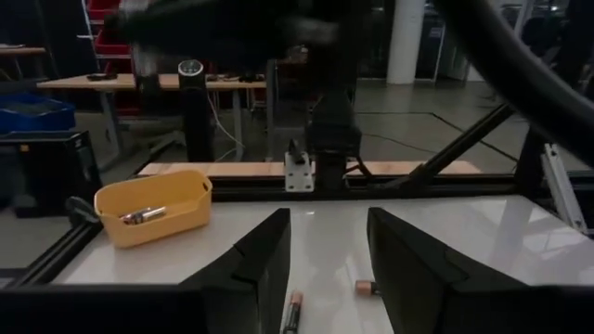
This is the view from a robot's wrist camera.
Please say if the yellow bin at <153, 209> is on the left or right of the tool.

Left.

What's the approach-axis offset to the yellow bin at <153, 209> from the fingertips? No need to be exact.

33 centimetres.

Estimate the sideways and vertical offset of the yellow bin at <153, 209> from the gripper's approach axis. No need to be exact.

Left: 24 centimetres, then down: 17 centimetres.

